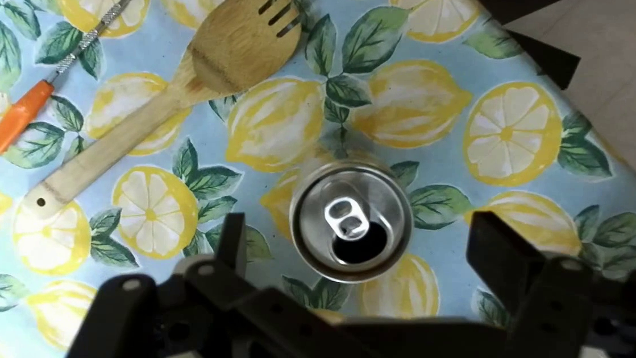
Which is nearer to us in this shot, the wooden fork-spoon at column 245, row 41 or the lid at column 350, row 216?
lid
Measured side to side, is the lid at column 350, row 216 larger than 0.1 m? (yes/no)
No.
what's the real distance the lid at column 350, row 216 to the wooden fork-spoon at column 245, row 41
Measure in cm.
19
